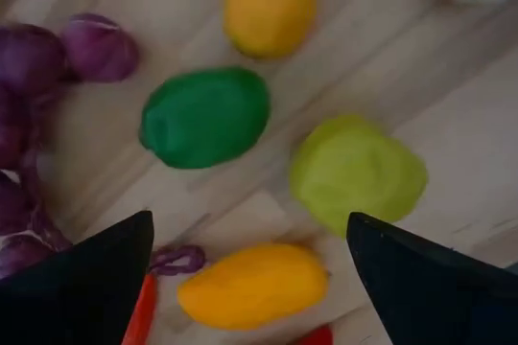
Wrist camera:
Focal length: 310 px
[request] If the purple grapes at 7,144 were spun around to face directly toward the yellow-green lime-like fruit at 358,171, which side of the picture would it be facing, right or left?
[reply] Right.
[request] If you widened the canvas to add room next to the purple grapes at 7,144 on the side away from the yellow pepper at 252,284, which edge would you extend, left or right?
[reply] Left.
[request] Which of the two gets the larger horizontal pixel coordinate, the yellow-green lime-like fruit at 358,171 or the yellow pepper at 252,284?
[reply] The yellow-green lime-like fruit.
